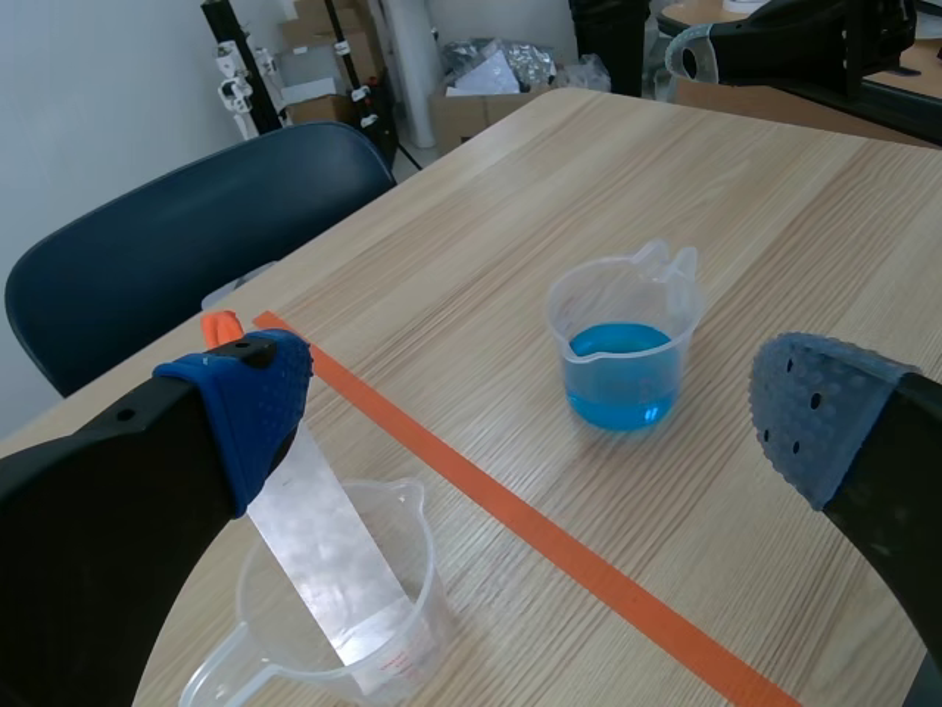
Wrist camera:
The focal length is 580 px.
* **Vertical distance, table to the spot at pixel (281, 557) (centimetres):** 8
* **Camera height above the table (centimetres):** 32
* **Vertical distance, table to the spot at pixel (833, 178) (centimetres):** 0
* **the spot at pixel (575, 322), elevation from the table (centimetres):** 5
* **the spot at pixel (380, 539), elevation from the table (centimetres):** 5
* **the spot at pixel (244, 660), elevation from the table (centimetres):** 8
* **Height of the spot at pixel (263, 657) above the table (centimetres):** 8
